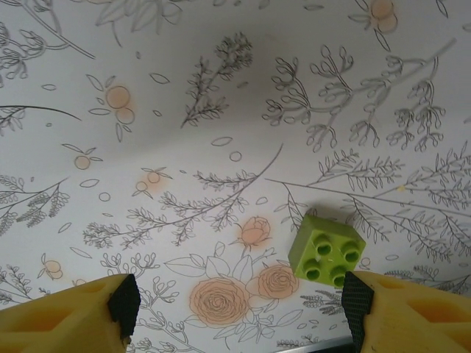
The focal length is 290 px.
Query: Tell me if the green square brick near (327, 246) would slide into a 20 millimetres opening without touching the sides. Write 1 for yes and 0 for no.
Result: 0
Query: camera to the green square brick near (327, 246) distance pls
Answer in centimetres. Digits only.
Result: 15.4
